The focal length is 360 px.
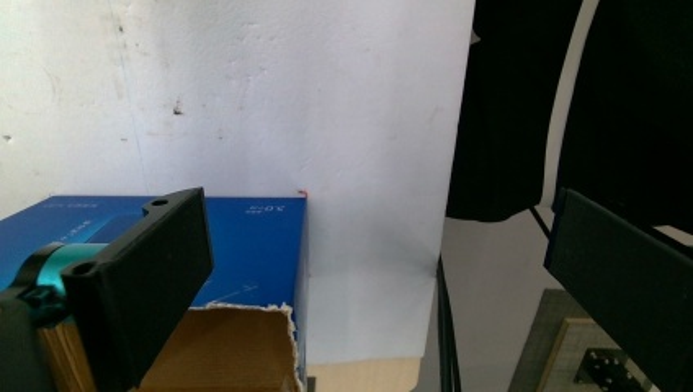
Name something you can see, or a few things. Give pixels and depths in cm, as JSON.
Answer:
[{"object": "box", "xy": [247, 237], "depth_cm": 27.3}]

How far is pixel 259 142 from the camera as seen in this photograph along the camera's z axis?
1.077ft

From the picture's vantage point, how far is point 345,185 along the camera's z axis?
1.146 ft

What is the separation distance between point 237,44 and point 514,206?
36.3cm

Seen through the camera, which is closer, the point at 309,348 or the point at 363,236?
the point at 363,236

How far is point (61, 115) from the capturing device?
0.309 meters

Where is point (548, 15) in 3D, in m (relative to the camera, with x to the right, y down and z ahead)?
(0.199, -0.179, 0.348)

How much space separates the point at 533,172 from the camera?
408 mm

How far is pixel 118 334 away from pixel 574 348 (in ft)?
5.363

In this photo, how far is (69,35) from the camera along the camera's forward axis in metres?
0.287

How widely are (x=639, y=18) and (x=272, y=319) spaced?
0.384m

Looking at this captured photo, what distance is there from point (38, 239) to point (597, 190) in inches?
20.21

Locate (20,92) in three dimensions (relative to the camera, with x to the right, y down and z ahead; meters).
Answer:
(-0.278, -0.089, 0.300)

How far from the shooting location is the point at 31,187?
0.331 meters

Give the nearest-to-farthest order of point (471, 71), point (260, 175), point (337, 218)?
point (260, 175)
point (337, 218)
point (471, 71)

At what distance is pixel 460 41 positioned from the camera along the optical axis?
1.005ft

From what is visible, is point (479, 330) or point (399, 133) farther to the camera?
point (479, 330)

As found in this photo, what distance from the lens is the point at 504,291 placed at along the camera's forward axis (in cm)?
119.0
